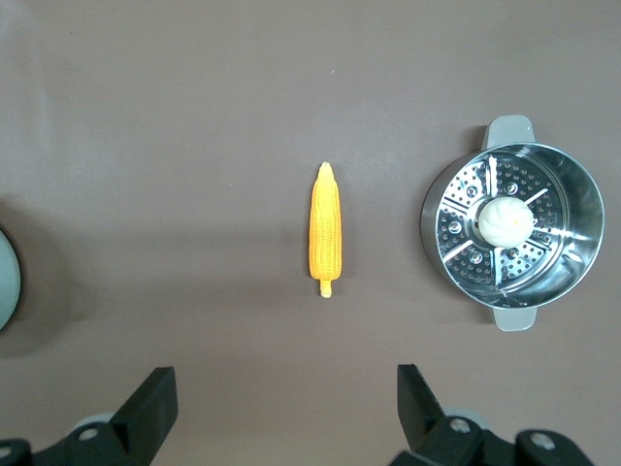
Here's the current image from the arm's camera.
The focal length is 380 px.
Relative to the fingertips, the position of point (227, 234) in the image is higher.
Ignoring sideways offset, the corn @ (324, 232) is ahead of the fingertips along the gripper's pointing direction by 40 cm.
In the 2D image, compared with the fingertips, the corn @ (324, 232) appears higher.
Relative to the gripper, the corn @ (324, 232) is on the right.
